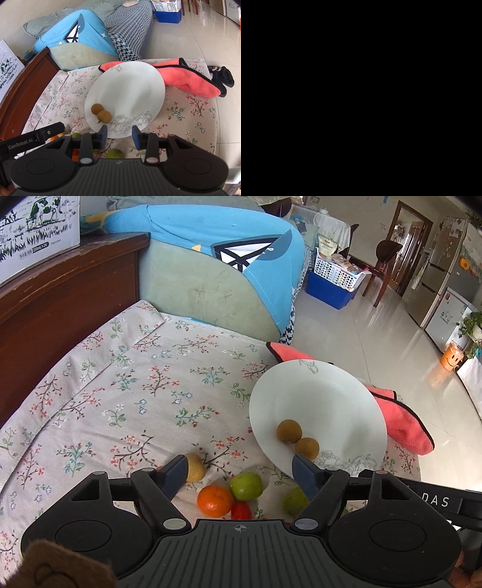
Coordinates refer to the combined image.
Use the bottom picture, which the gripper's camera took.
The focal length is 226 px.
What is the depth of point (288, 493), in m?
0.227
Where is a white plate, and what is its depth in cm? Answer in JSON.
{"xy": [325, 401], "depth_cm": 31.7}
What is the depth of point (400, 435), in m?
0.303
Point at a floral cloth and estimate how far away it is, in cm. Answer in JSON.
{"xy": [135, 392], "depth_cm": 28.1}
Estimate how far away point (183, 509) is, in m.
0.198
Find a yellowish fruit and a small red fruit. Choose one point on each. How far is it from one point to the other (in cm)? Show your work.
Yellowish fruit: pixel (196, 467), depth ~ 20.7 cm
Small red fruit: pixel (241, 511), depth ~ 19.4 cm
Offset across the image ~ 5.8 cm
Depth offset = 20.7 - 19.4 = 1.3 cm
Straight-line distance = sqrt(offset across the image**2 + depth offset**2) = sqrt(5.8**2 + 1.3**2) = 5.9 cm
